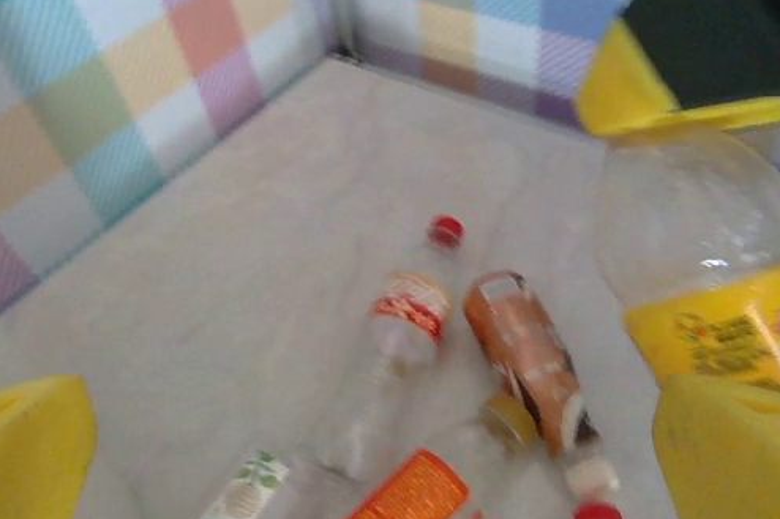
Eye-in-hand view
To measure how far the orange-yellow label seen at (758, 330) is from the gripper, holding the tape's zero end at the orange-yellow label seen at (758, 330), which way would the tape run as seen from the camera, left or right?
left
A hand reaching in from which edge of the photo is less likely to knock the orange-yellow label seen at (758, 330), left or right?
left
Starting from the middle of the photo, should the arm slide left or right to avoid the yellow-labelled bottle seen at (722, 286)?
left
